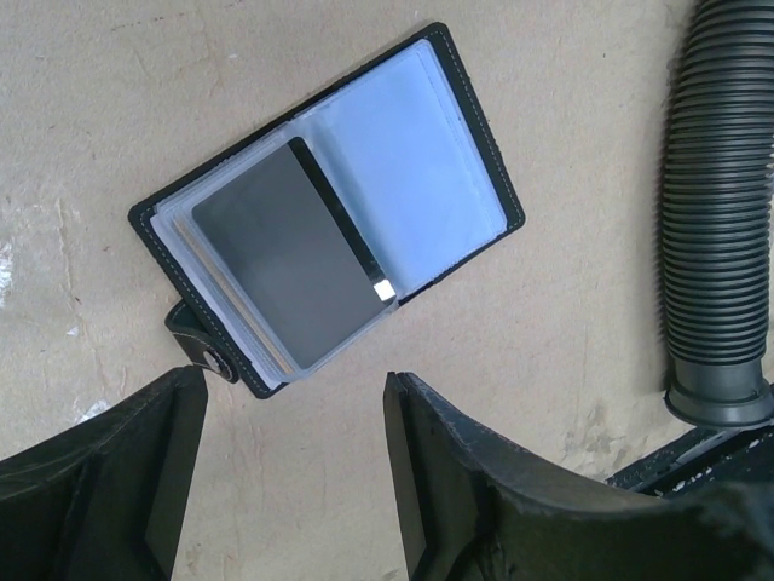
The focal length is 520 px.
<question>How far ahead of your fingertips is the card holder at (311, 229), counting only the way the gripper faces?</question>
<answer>8.6 centimeters</answer>
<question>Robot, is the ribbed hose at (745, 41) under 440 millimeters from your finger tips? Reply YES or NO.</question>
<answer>YES</answer>
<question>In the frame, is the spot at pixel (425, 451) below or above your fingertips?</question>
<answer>below</answer>
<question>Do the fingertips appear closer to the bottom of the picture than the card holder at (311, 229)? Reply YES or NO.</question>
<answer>YES</answer>
